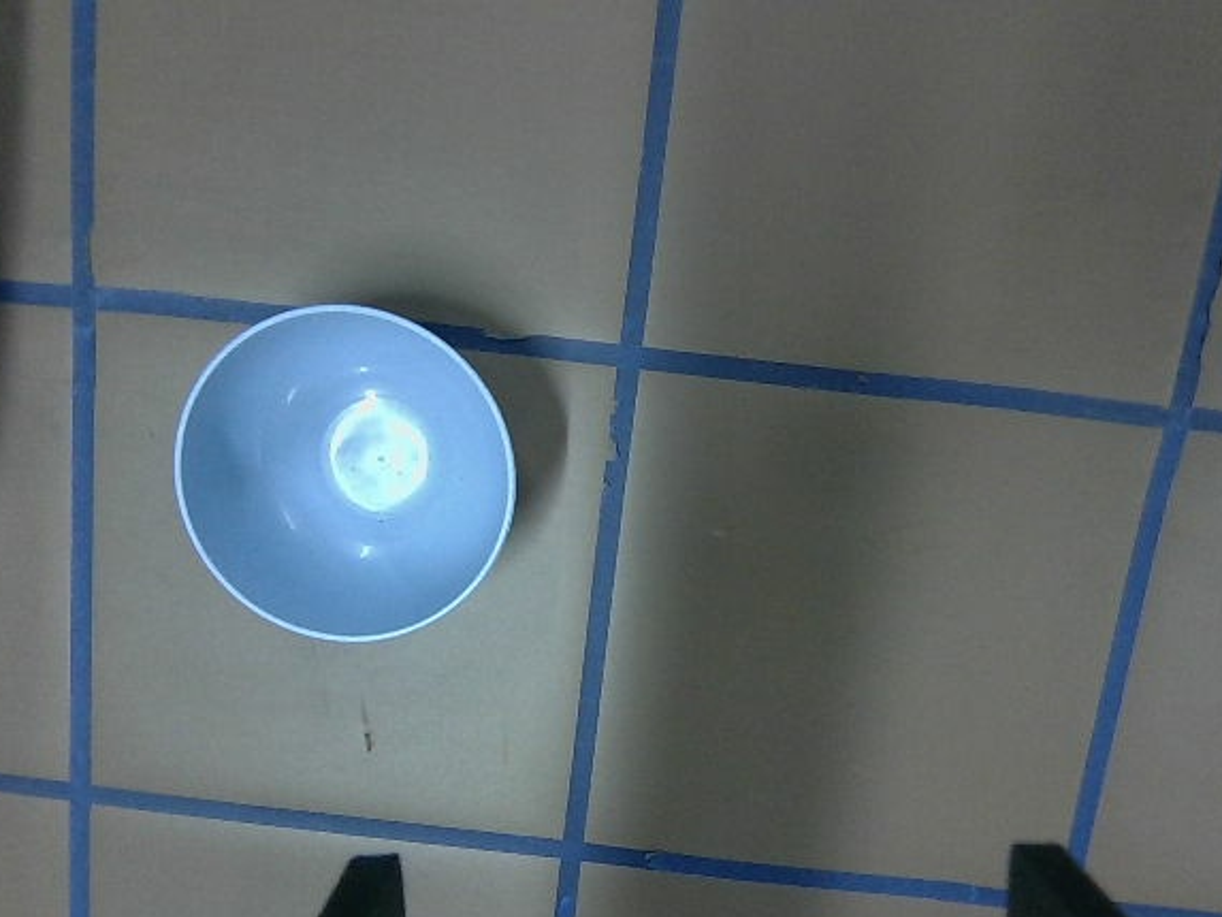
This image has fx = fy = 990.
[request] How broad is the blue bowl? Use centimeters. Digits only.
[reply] 13.4
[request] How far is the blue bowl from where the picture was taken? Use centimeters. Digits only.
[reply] 43.7
